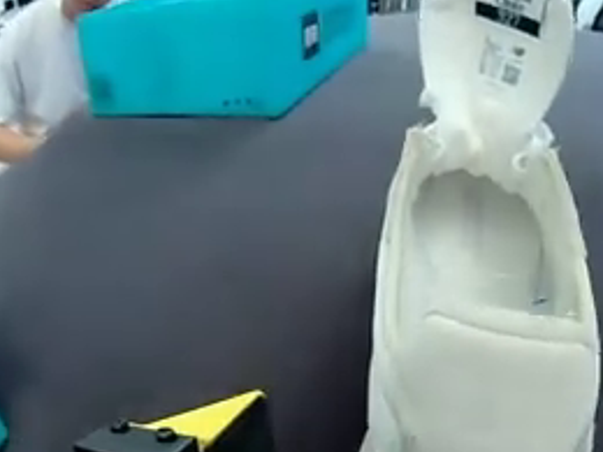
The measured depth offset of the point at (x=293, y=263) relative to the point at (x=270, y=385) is 3.2 in.
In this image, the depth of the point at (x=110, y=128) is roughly 23.0 in.
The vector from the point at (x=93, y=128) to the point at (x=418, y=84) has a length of 16.8 in.
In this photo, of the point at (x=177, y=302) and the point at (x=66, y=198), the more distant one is the point at (x=66, y=198).
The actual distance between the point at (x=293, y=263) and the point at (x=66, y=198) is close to 10.4 in.
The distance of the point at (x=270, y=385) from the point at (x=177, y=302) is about 3.6 in.
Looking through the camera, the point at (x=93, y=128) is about 23.4 in away.
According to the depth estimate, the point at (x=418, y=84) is 23.4 in from the camera.
